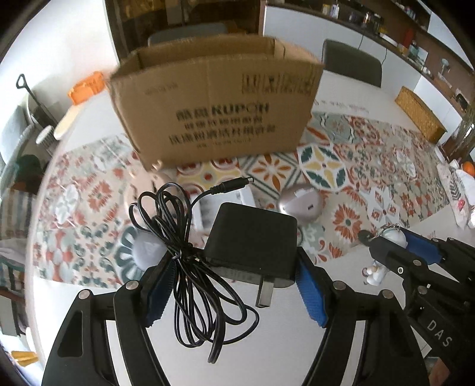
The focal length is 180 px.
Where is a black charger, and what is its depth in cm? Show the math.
Pixel: (252, 246)
Edges: (208, 236), (296, 270)
Span in pixels = sqrt((296 - 208)^2 + (270 - 236)^2) = 94 px
Physical span: about 5.2 cm
Depth = focal length * physical span / span in pixels = 180 * 5.2 / 94 = 10.0 cm
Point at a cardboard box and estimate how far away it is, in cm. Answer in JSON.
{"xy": [214, 110], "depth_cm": 18.4}
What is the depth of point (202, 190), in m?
0.240
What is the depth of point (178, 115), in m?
0.182
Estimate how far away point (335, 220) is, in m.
0.223
